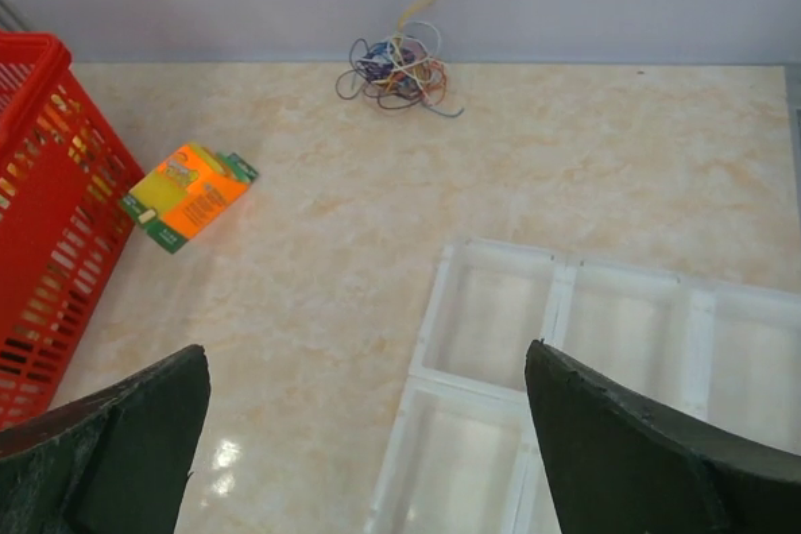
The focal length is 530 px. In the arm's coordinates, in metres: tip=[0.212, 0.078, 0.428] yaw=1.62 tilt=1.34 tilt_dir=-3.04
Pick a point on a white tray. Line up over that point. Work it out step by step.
White tray: at (464, 525)
Going straight down, the gripper lands at: (455, 488)
Error right in the image ≈ 0.007 m
Error up in the image ≈ -0.033 m
Image right, in the arm's axes = (cos(yaw), sin(yaw)) = (cos(1.62), sin(1.62)) = (-0.049, 0.999)
Image up, in the arm's axes = (-sin(yaw), cos(yaw)) = (-0.999, -0.049)
Move = error right × image right + error up × image up = 0.007 × (-0.049, 0.999) + (-0.033) × (-0.999, -0.049) = (0.033, 0.009) m
Goal = tip + move = (0.212, 0.078) + (0.033, 0.009) = (0.245, 0.087) m
Length of the move = √(0.033² + 0.009²) = 0.034 m
Lined up already (within 0.02 m)? 0.034 ≥ 0.02, so no
